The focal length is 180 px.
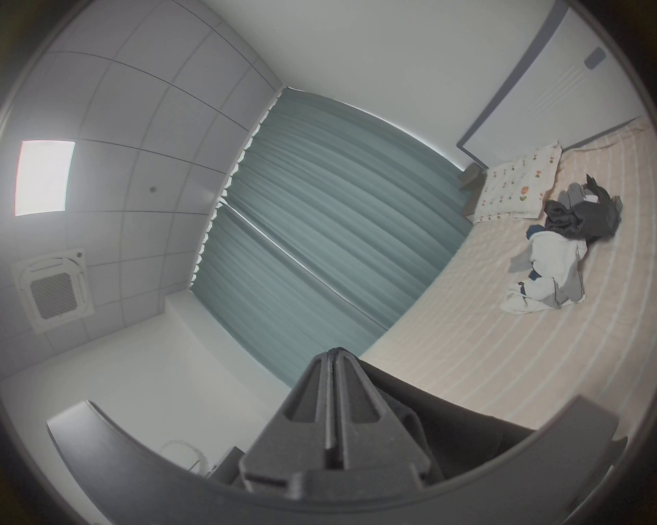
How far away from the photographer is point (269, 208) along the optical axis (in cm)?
192.0

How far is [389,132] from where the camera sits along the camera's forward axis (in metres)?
1.459

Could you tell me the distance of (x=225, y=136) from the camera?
1577 mm

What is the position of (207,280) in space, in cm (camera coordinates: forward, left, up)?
(239.2, 184.3, -27.3)

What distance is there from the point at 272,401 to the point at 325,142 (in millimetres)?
3178

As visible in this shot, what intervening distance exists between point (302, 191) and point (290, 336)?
5.614 ft

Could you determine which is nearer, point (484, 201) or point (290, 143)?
point (484, 201)

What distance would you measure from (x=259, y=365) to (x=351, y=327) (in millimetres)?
1539

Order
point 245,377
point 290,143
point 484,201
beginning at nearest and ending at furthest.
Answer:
point 484,201, point 290,143, point 245,377

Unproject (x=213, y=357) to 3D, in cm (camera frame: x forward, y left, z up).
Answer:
(197.5, 156.3, -128.7)

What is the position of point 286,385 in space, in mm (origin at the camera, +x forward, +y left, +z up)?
(2224, 605, -1779)

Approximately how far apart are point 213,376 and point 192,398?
402 millimetres

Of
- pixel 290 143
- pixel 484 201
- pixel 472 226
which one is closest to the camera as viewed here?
pixel 484 201

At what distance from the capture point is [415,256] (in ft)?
5.166

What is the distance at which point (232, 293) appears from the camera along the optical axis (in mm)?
2262

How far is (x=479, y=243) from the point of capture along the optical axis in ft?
2.997

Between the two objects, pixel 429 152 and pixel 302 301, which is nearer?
pixel 429 152

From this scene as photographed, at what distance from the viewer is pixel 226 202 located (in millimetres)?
2091

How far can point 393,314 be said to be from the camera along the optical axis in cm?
170.8

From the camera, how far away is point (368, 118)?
1.483m

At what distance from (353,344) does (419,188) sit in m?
1.753

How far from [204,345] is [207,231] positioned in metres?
1.614

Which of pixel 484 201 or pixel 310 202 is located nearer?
pixel 484 201
